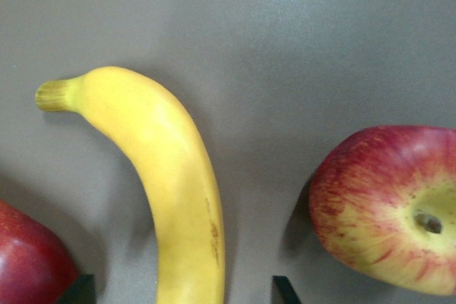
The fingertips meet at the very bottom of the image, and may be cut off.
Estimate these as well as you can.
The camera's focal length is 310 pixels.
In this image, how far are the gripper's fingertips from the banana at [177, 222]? 4.5 centimetres
